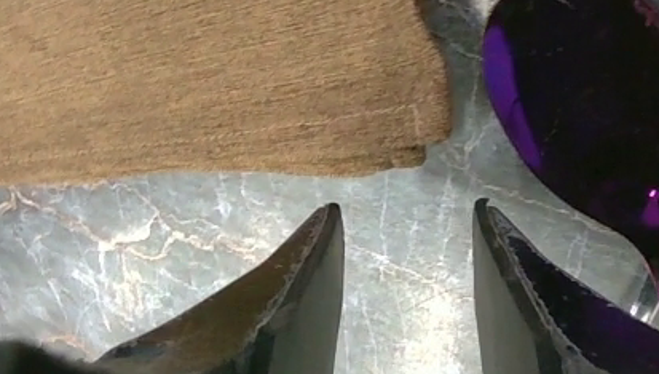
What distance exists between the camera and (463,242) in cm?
16.8

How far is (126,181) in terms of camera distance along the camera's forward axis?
0.236 metres

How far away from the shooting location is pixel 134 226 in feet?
0.796

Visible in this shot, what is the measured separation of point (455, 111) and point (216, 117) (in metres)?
0.069

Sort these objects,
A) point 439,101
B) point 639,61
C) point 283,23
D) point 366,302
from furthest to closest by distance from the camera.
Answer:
point 366,302
point 283,23
point 439,101
point 639,61

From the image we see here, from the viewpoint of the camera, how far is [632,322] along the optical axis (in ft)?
0.273

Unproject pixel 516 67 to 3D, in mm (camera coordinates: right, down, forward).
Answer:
(36, -23, 127)

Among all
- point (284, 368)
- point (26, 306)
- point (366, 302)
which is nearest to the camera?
point (284, 368)

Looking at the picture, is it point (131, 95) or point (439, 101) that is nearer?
point (439, 101)

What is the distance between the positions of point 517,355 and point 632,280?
7.4 cm

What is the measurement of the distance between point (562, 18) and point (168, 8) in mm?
109

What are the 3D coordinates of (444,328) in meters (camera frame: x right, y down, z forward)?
(0.031, 0.037, 0.183)

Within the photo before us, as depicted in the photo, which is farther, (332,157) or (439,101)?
(332,157)

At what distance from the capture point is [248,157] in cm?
18.7

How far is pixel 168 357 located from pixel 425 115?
88 mm

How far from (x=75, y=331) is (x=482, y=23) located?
8.82 inches

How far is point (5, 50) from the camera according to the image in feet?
0.771

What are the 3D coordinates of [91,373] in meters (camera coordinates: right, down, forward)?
(-0.014, 0.011, 0.044)

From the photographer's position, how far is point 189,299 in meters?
0.243

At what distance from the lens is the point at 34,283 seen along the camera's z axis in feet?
0.981

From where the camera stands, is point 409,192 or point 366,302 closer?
point 409,192

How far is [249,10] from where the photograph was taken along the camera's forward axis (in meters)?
0.171
